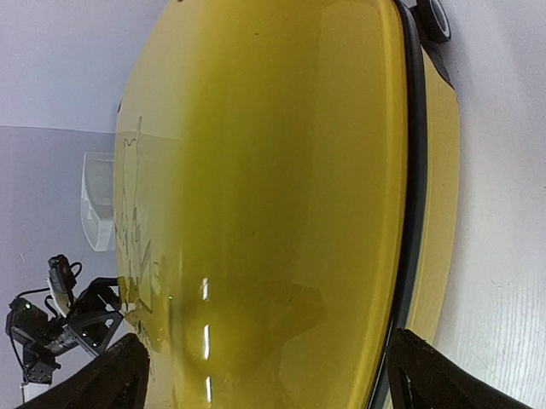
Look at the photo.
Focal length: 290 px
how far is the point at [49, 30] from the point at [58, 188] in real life 50.3 centimeters
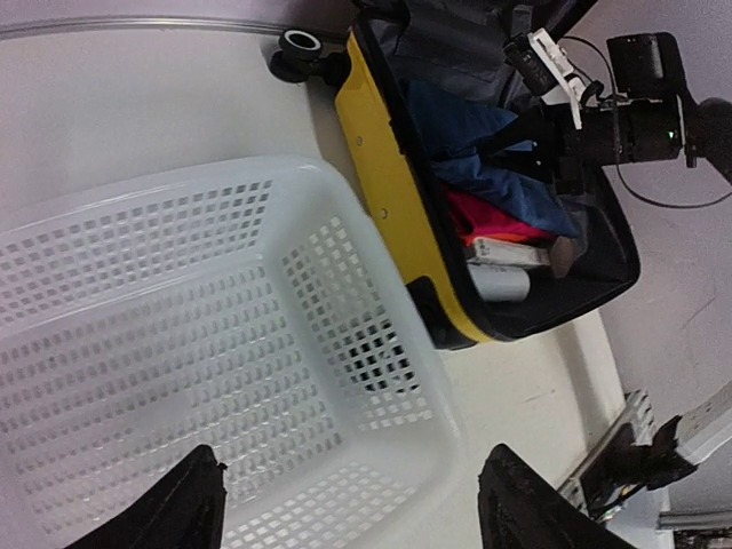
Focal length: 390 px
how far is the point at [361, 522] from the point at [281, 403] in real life 12.2 centimeters
